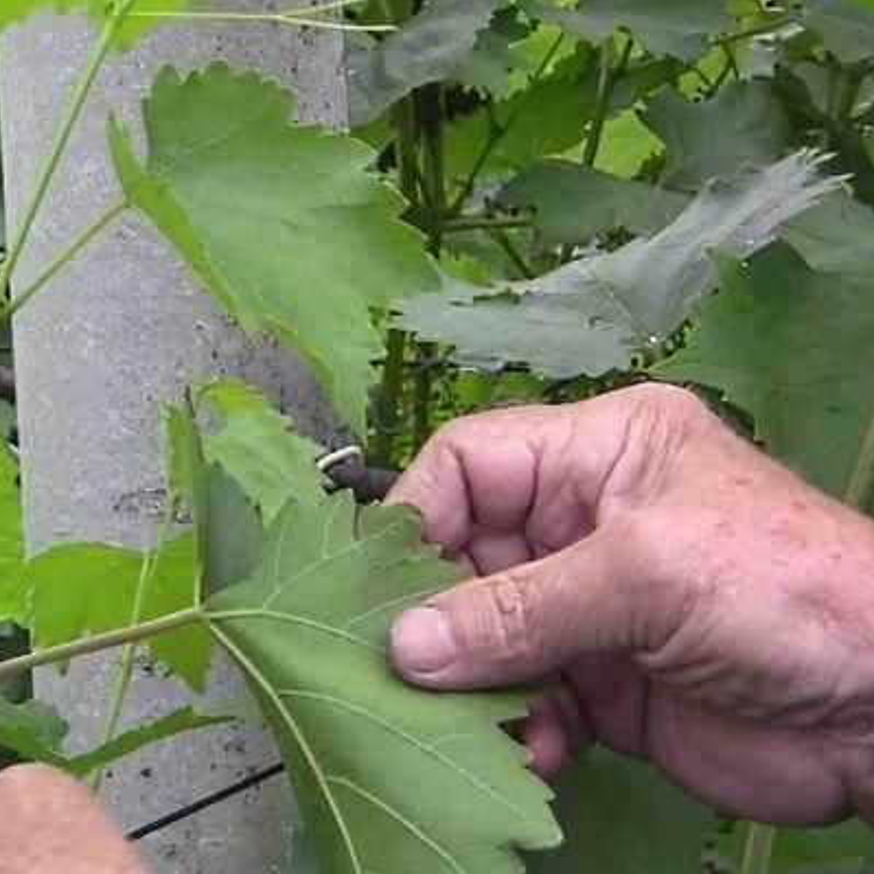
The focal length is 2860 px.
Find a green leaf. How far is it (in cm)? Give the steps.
Position in the image: (616, 285)
Edges: (458, 355), (831, 189)
Span in pixels = sqrt((831 - 458)^2 + (355 - 189)^2) = 408 px
Physical span ≈ 11.5 cm
Depth = focal length * physical span / span in pixels = 2860 * 11.5 / 408 = 80.6 cm
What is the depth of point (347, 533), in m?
0.630
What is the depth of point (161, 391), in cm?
78.1
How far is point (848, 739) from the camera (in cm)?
72.8
